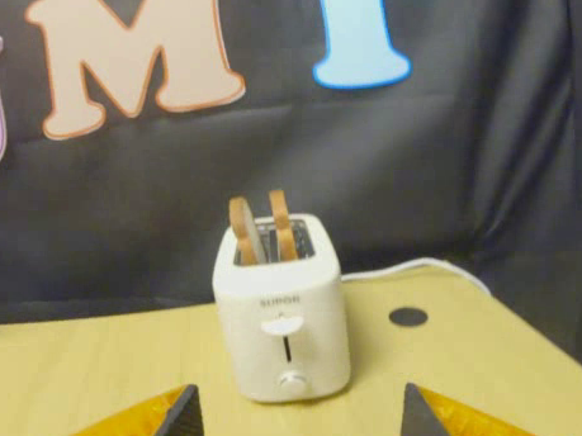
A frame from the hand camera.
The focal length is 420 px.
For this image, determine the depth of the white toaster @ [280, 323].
Around 35.9 centimeters.

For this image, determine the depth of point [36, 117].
Around 61.9 centimeters.

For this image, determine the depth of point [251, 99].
Around 65.1 centimeters.

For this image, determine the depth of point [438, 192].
Around 68.5 centimeters.

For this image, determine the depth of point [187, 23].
Around 60.1 centimeters.

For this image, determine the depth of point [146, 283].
Around 73.2 centimeters.

